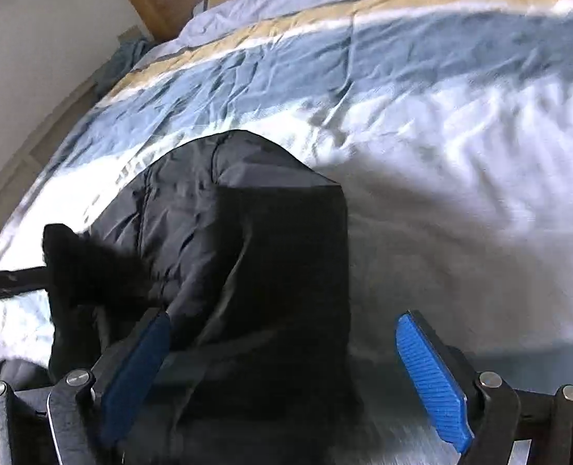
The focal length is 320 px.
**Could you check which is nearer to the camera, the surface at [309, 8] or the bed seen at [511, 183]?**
bed seen at [511, 183]

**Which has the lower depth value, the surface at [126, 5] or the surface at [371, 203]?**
surface at [371, 203]

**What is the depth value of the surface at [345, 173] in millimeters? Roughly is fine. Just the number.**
301

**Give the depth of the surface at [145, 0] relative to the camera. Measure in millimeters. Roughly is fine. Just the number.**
1139

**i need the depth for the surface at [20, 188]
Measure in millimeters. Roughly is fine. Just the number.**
1126

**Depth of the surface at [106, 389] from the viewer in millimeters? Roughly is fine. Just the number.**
64

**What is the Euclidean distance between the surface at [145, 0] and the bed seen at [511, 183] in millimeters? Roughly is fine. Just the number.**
1657

